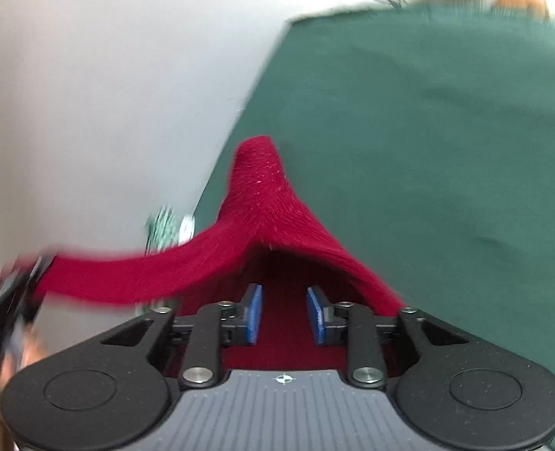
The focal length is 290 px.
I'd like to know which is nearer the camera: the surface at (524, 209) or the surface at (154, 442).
The surface at (154, 442).

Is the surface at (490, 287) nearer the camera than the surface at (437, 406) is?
No.

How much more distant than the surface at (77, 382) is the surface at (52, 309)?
0.721 m.

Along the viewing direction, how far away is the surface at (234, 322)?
0.084 m.

